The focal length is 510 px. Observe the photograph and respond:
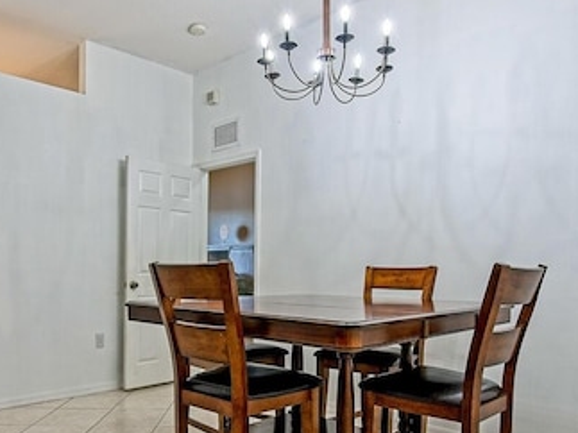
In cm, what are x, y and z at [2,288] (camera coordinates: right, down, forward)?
(-210, 54, 358)

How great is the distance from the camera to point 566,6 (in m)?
2.84

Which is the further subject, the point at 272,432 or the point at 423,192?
the point at 423,192

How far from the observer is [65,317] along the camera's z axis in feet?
12.7

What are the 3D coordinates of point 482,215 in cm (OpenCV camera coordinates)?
(108, 1, 299)

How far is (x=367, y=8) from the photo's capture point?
12.2ft

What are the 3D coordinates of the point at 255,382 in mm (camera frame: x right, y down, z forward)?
(-128, 609, 1798)

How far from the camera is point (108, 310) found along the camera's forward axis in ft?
13.6

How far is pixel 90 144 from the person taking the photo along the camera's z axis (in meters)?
4.19

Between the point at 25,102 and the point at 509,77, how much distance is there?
10.8 ft

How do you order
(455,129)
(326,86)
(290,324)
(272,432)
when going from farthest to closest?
(326,86)
(455,129)
(272,432)
(290,324)

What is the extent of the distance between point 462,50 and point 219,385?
246 cm

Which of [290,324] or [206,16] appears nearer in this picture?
[290,324]

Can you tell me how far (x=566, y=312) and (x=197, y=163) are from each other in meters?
3.29

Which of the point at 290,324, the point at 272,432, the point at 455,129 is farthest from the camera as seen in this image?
the point at 455,129

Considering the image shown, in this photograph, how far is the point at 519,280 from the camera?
1.68m

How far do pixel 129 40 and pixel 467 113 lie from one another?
273 centimetres

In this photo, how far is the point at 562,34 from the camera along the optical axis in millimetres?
2830

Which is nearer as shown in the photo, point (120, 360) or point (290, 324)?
point (290, 324)

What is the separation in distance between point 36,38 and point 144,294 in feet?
7.34

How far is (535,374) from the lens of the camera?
2.68m

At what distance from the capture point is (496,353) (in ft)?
5.55

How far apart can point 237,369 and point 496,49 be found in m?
2.42
